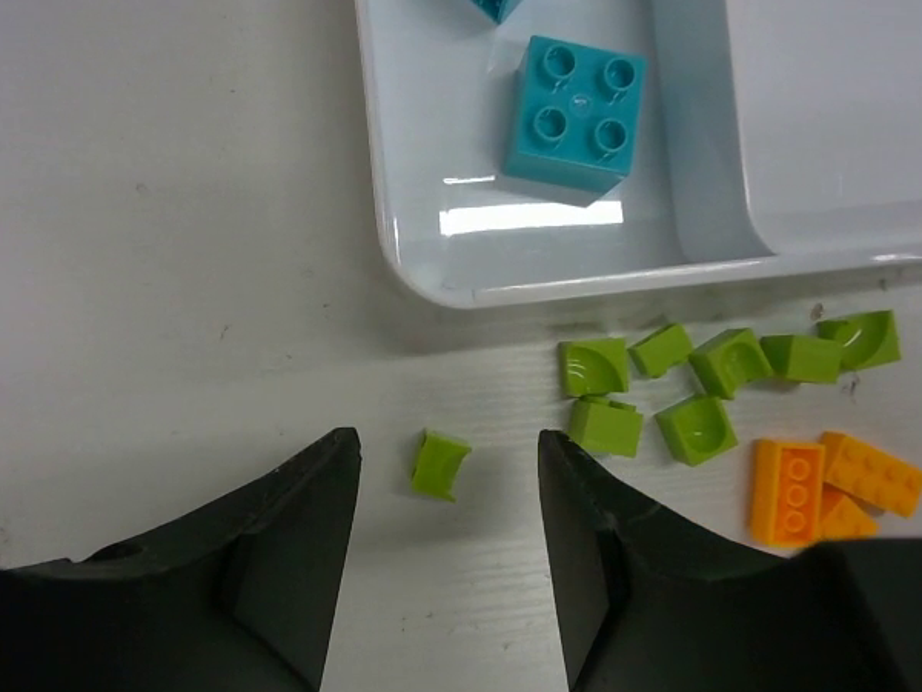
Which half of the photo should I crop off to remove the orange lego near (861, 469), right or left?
right
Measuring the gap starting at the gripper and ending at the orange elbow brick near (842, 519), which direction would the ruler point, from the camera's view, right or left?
right
